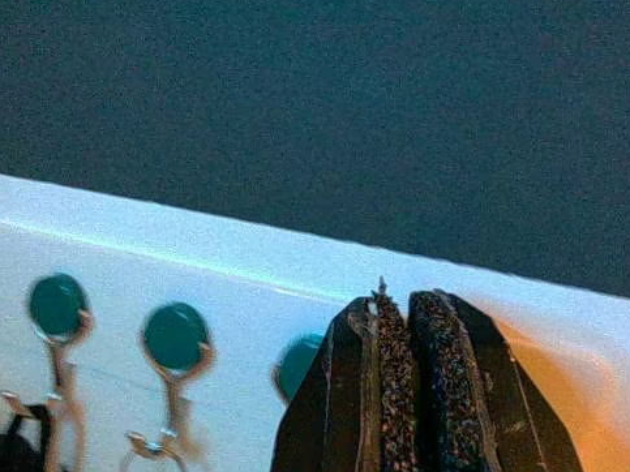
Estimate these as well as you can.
How far is pixel (466,387) from me, looking through this camera?
7 cm
is pixel (541,46) more distant from the lens than pixel (312,223)
nope
In this picture, how far from the camera is pixel (449,441)?
7 cm
Estimate how far from the lens pixel (64,91) is.
16 cm
So is pixel (97,110) further from the camera than 6 cm, would you say?
yep
Need depth of pixel (398,112) from the camera.
12 cm
